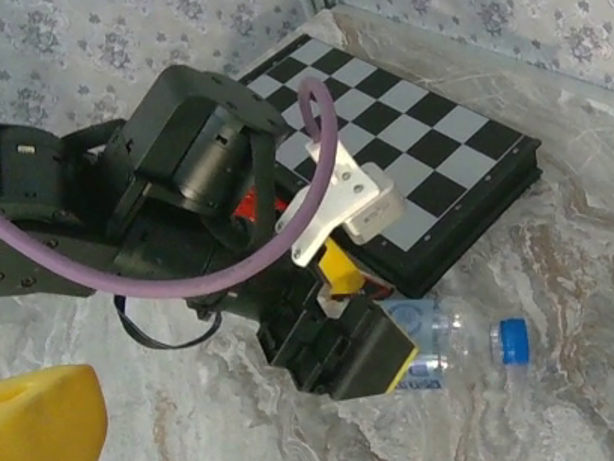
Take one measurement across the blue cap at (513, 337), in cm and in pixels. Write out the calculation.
Actual size ≈ 3.1 cm
Edge pixels: (512, 318), (516, 363)
Size in pixels = √((516 - 512)² + (363 - 318)²) = 45 px
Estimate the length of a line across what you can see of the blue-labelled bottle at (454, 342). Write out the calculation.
Actual size ≈ 6.2 cm
Edge pixels: (454, 303), (454, 381)
Size in pixels = 381 - 303 = 78 px
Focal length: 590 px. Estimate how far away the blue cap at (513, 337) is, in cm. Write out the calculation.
Distance from the camera = focal length × actual size / size in pixels = 590 × 3.1 / 45 = 40.6 cm
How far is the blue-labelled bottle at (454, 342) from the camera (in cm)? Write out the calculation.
Distance from the camera = focal length × actual size / size in pixels = 590 × 6.2 / 78 = 46.9 cm
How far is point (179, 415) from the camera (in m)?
0.471
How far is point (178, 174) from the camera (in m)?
0.292
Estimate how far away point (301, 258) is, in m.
0.356
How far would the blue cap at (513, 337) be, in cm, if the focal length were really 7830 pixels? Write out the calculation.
Distance from the camera = focal length × actual size / size in pixels = 7830 × 3.1 / 45 = 539.4 cm
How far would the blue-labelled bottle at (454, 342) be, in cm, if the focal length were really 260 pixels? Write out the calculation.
Distance from the camera = focal length × actual size / size in pixels = 260 × 6.2 / 78 = 20.7 cm
